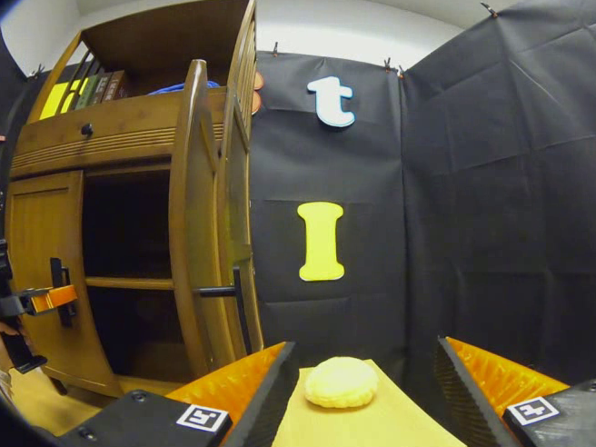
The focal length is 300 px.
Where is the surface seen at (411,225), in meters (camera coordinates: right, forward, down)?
(0.427, 1.044, 0.012)

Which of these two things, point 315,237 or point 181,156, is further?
point 315,237

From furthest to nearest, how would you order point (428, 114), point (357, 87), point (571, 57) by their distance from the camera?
point (357, 87), point (428, 114), point (571, 57)

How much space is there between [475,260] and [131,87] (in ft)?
4.33

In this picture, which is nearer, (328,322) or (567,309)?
(567,309)

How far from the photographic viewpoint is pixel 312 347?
100.1 cm

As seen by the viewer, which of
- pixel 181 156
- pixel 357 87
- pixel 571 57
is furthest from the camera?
pixel 357 87

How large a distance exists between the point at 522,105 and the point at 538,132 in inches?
4.23

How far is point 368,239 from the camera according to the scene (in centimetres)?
105.8

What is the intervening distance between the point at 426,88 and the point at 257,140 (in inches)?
28.01

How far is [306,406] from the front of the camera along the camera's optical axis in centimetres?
55.0

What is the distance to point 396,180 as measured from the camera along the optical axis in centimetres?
109.7

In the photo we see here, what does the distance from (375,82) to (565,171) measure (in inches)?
39.12

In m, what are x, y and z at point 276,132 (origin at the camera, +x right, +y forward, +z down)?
(-0.093, 1.069, -0.393)

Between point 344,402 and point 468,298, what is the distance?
0.52 m

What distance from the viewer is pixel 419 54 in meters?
1.51

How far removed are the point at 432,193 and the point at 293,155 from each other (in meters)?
0.53

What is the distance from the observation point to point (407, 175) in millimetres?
1080

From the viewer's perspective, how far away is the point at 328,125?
3.599ft

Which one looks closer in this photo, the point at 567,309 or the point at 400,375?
the point at 567,309

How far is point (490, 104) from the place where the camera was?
0.67 meters

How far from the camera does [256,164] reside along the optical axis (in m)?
1.04

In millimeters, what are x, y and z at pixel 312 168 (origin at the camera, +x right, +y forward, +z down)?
(52, 1066, -231)
